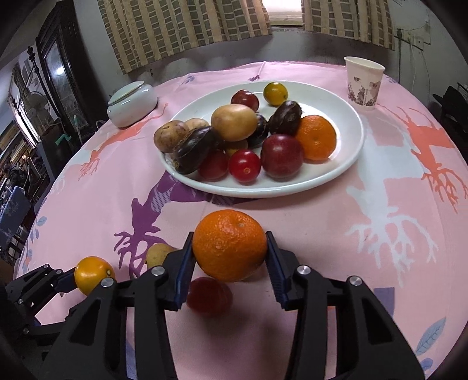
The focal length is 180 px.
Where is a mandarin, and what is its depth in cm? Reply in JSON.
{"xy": [230, 245], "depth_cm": 9.1}
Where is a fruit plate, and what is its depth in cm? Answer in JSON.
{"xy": [349, 146], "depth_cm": 15.0}
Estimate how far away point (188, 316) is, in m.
0.110
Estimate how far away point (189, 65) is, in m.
0.838
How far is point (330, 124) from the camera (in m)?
0.144
